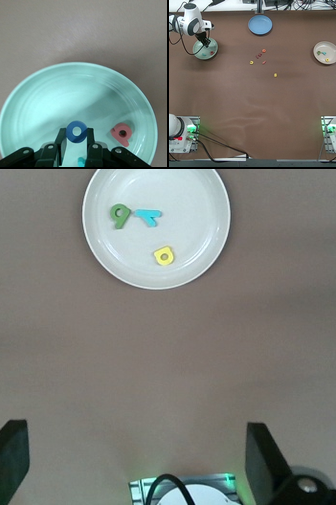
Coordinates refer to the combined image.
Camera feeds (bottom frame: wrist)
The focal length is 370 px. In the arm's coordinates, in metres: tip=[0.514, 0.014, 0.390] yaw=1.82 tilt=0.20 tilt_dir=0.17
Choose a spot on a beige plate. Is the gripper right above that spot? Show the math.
Beige plate: pixel (191, 170)
Going straight down, the gripper lands at: (159, 253)
Offset right in the picture ≈ 0.043 m
Offset up in the picture ≈ 0.113 m
Picture right, in the arm's axes = (cos(yaw), sin(yaw)) = (cos(1.82), sin(1.82)) = (-0.247, 0.969)
Picture up, in the arm's axes = (-sin(yaw), cos(yaw)) = (-0.969, -0.247)
Move = offset right × picture right + offset up × picture up = 0.043 × (-0.247, 0.969) + 0.113 × (-0.969, -0.247) = (-0.120, 0.014) m
Goal = tip + move = (0.514, 0.014) + (-0.120, 0.014) = (0.394, 0.028) m
Length of the move = √((-0.120)² + 0.014²) = 0.121 m
Lined up (within 0.02 m)? 0.121 ≥ 0.02, so no
